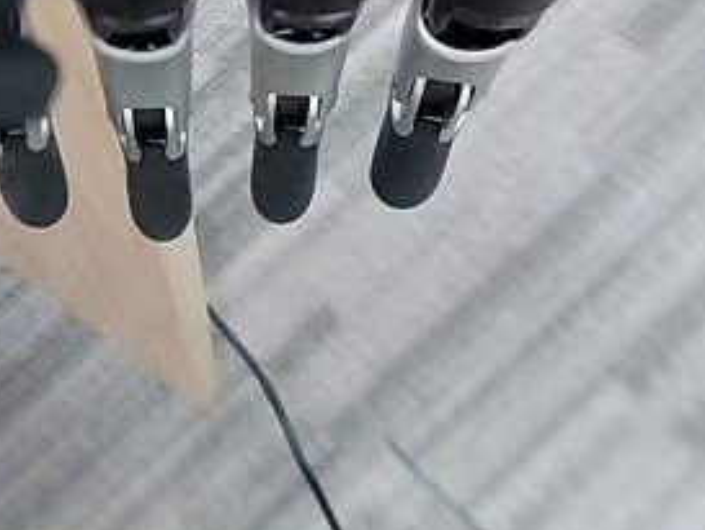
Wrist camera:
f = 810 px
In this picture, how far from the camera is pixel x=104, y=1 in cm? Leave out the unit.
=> 12
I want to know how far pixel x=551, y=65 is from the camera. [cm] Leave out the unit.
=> 68
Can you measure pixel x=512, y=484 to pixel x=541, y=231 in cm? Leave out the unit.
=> 18
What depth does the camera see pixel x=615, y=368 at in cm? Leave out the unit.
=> 62
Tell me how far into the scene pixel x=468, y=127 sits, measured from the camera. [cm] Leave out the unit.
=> 65
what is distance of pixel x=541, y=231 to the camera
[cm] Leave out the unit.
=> 64
